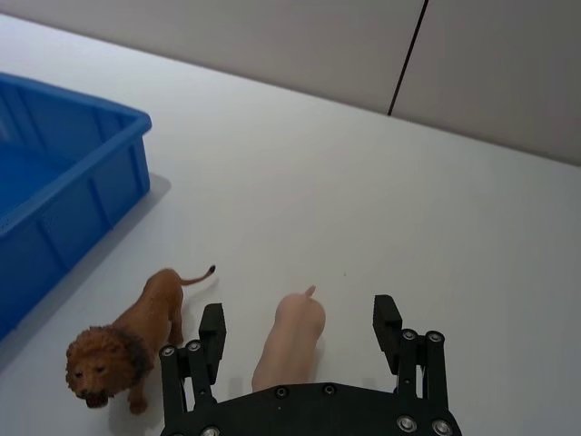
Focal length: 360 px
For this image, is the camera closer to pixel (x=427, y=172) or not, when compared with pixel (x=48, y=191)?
no
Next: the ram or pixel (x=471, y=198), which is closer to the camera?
no ram in view
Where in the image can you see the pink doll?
(x=290, y=349)
